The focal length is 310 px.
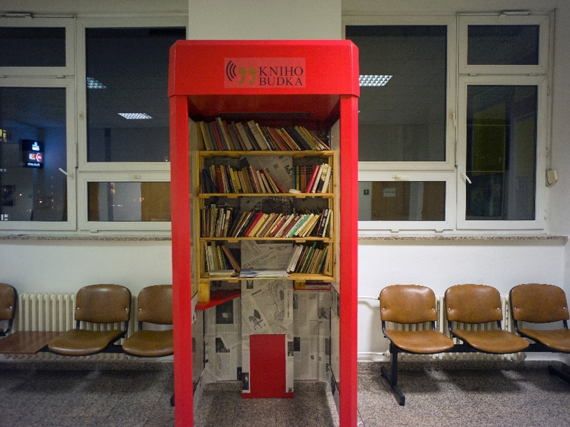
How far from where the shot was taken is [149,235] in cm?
320

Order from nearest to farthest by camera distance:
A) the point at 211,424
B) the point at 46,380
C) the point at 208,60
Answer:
1. the point at 208,60
2. the point at 211,424
3. the point at 46,380

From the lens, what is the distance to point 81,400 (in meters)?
2.61

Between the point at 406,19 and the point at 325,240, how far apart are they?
2546mm

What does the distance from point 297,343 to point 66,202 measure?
281cm

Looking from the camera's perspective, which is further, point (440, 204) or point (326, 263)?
point (440, 204)

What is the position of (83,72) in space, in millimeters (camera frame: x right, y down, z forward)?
(-2122, -1487, 3217)

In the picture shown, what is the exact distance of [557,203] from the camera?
130 inches

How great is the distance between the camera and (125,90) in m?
3.29

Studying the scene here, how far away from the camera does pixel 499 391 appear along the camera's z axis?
2.86 m

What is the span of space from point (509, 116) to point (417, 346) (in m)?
2.63

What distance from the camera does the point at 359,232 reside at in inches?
128

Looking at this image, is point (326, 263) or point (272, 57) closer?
point (272, 57)

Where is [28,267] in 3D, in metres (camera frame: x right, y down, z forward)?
(-2.63, 0.56, 3.12)

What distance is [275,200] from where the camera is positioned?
9.12 feet

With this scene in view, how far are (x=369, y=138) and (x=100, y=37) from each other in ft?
10.0

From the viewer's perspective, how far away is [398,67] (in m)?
3.35

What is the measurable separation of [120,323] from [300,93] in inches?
109

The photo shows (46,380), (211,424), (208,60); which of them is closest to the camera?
(208,60)

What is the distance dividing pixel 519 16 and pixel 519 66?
520 millimetres

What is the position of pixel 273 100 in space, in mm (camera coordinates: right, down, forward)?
(-82, -790, 2180)

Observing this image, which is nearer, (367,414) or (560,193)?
(367,414)

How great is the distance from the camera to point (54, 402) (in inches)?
101
